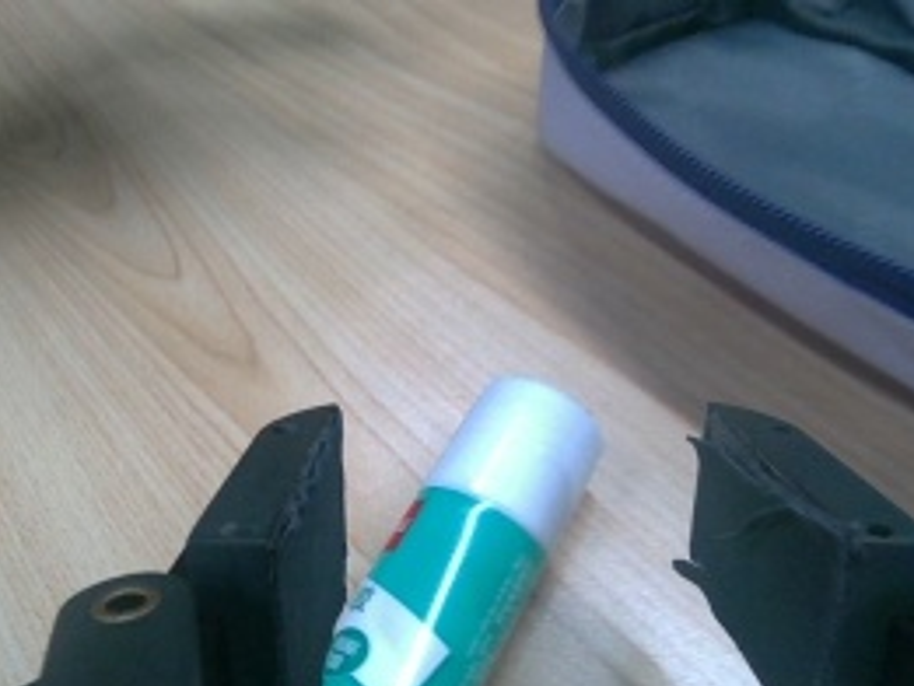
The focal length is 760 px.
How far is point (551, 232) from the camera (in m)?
0.193
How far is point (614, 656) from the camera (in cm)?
13.2
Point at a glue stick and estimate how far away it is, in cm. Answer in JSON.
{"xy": [453, 614], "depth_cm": 12.0}
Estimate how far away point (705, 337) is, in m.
0.170
